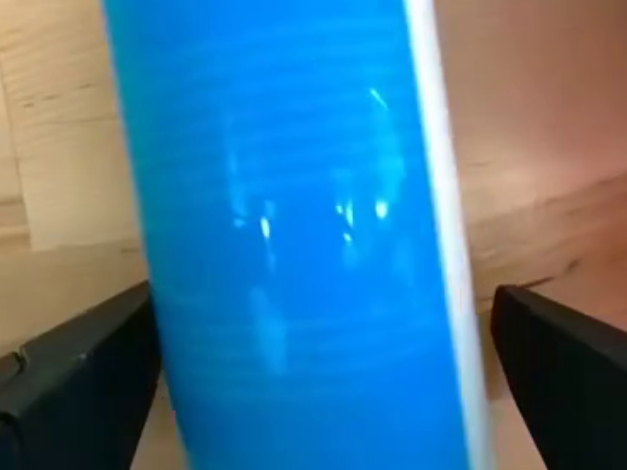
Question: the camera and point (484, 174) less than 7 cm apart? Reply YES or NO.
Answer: NO

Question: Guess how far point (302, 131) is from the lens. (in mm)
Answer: 72

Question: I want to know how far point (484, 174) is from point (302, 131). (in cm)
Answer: 5.0

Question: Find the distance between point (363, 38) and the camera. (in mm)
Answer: 73

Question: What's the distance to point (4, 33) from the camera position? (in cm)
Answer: 9.6

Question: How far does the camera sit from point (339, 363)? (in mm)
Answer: 76

